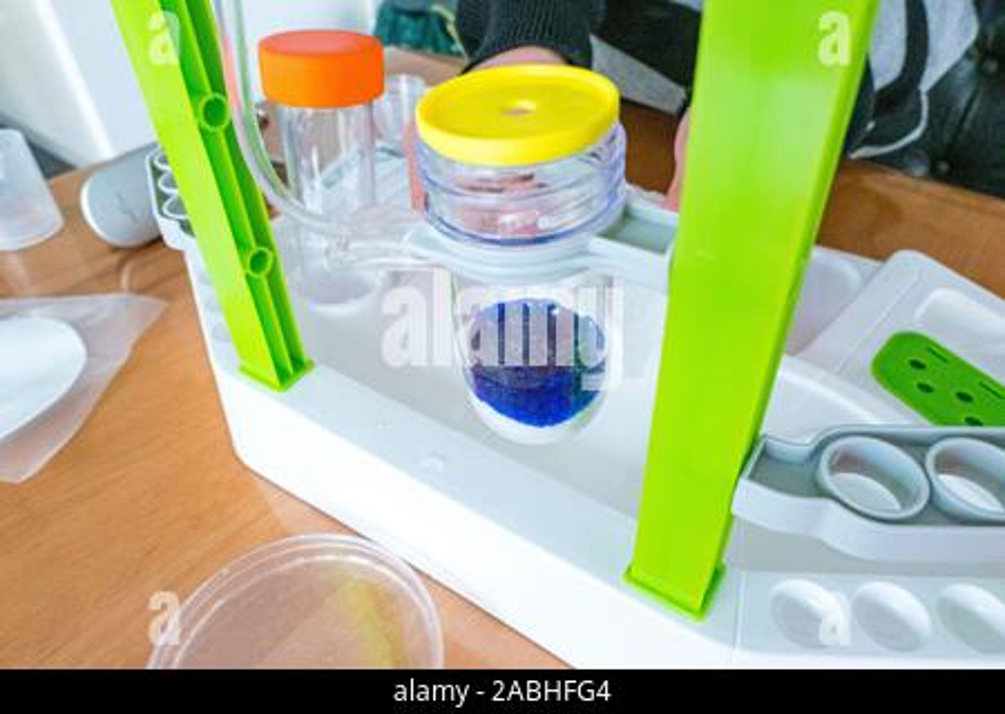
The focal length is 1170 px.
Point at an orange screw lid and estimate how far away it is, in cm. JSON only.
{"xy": [322, 68], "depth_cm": 36.0}
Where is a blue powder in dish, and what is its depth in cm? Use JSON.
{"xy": [534, 360], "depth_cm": 39.1}
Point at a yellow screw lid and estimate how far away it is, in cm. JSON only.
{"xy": [519, 114], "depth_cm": 31.4}
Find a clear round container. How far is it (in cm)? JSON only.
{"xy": [307, 612], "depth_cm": 37.7}
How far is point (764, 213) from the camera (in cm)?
25.6
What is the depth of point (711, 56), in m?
0.244
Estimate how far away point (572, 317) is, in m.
0.414
